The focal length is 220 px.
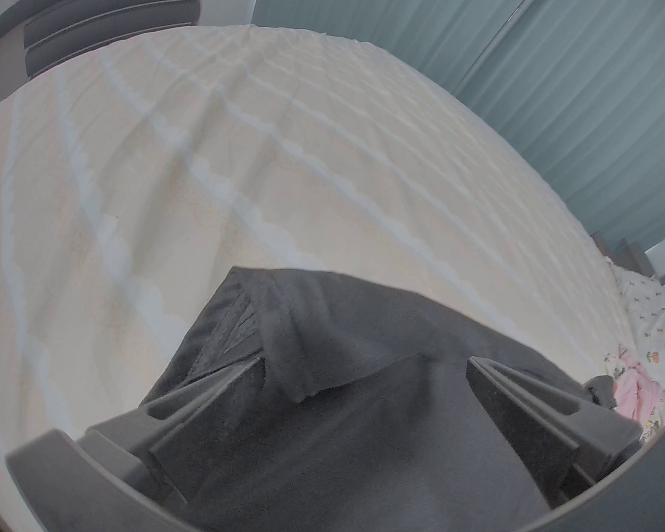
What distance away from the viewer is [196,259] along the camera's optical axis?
0.112 m

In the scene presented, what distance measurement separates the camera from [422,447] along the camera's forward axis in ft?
0.309

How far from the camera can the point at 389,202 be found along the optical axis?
18.5 cm

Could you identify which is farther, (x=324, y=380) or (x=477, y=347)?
(x=477, y=347)

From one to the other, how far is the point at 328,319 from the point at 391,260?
0.227ft

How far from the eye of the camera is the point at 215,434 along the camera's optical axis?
60 mm

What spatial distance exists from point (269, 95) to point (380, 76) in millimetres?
371

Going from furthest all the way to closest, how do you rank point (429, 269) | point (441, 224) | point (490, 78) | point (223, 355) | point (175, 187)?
point (490, 78) → point (441, 224) → point (429, 269) → point (175, 187) → point (223, 355)

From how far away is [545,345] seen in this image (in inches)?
6.73

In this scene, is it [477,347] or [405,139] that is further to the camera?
[405,139]

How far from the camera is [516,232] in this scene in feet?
0.853

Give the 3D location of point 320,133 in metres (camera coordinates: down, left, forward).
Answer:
(-0.131, 0.015, 0.202)

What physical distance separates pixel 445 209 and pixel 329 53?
0.490 meters

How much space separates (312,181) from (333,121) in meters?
0.113

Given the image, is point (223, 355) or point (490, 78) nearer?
point (223, 355)

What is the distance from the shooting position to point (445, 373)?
0.119 meters

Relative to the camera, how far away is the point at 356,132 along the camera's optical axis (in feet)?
0.742

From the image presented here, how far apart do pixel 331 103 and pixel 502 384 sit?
31.9cm

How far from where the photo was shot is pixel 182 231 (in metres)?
0.115

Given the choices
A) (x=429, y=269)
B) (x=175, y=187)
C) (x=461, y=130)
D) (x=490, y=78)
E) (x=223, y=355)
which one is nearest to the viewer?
(x=223, y=355)

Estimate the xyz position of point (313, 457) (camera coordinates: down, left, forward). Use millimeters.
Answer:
(86, 11, 83)

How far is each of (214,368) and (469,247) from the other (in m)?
0.226

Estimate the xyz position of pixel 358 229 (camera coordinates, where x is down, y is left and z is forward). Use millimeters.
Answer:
(-26, -18, 158)
